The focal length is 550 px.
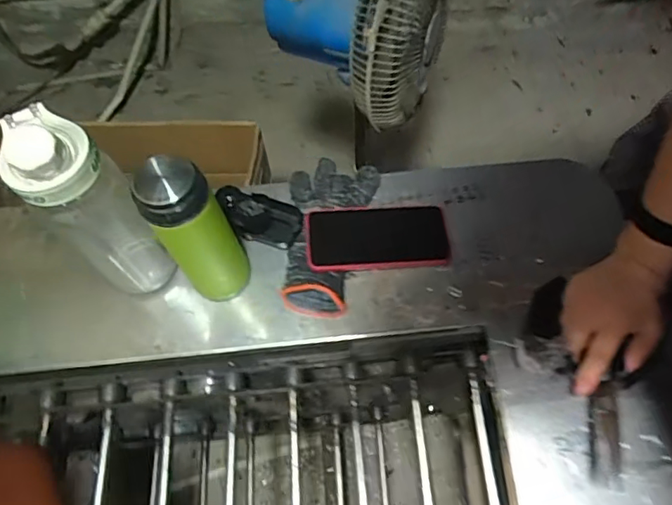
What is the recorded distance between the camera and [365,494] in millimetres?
1127

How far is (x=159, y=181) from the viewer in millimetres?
454

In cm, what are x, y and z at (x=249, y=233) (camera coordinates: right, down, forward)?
(-9.7, -2.2, 63.0)

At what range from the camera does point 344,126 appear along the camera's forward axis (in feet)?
5.78

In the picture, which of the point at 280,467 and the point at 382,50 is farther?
the point at 280,467

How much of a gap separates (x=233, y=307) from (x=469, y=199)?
307 mm

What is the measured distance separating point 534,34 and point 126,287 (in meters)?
1.59

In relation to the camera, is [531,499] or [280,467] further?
[280,467]

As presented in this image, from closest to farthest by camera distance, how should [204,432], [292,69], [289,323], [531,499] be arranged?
[531,499] → [289,323] → [204,432] → [292,69]

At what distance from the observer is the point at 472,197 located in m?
0.66

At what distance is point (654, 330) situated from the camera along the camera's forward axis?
51.9 centimetres

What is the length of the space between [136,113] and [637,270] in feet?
4.30

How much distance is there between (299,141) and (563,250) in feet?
3.40

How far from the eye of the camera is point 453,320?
1.936 ft

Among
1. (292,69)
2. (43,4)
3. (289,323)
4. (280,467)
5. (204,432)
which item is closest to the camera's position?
(289,323)

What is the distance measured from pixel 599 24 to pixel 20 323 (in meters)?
1.77

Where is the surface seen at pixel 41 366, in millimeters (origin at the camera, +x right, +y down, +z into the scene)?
(-306, 119, 601)

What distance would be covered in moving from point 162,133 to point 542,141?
116.9cm

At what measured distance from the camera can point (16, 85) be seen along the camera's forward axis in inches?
62.05

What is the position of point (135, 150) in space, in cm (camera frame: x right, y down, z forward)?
(-31.7, -16.2, 89.1)

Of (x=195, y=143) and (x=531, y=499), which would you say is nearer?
(x=531, y=499)

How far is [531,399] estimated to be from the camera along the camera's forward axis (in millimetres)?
534

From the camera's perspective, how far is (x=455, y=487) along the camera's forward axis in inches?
44.33
